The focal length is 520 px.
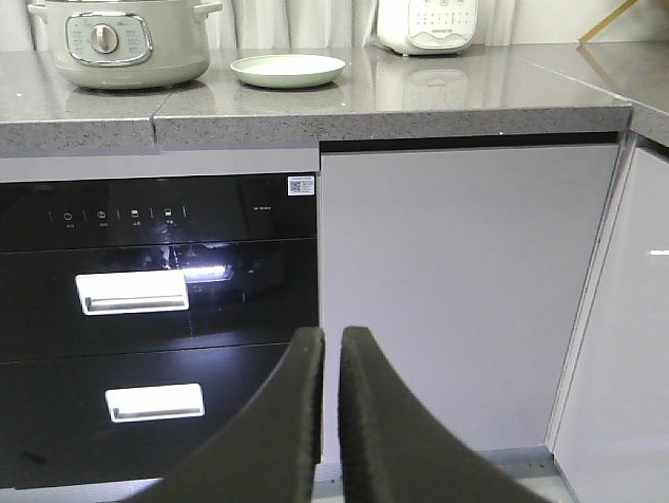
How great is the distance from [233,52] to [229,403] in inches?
30.82

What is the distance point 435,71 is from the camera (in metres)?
1.003

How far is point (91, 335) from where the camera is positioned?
883mm

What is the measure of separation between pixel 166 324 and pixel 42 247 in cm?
23.0

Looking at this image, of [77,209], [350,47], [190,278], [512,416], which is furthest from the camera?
[350,47]

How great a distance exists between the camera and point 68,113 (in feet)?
2.370

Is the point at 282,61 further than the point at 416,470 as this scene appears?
Yes

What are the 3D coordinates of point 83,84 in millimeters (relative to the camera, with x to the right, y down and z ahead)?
(-387, -259, 813)

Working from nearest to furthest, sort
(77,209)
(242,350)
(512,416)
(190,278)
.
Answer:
(77,209) < (190,278) < (242,350) < (512,416)

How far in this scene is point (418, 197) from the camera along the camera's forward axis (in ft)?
2.720

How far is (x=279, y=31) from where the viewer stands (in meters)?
1.264

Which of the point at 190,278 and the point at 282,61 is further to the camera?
the point at 282,61

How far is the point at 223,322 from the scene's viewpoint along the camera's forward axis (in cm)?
91.9

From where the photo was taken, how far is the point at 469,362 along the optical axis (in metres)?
0.993

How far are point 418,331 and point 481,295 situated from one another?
4.98 inches

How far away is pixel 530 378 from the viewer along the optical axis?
40.44 inches

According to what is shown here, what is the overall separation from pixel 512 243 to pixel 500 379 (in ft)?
0.990

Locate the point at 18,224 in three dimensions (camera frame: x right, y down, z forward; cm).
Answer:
(-46.0, -4.0, 77.3)

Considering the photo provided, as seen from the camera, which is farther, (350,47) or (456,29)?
(350,47)

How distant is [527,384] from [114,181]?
32.34 inches

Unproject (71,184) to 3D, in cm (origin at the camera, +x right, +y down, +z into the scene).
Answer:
(-37.3, -9.5, 75.0)

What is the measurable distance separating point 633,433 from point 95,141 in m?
0.898

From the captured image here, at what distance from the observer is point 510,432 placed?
1.102 meters
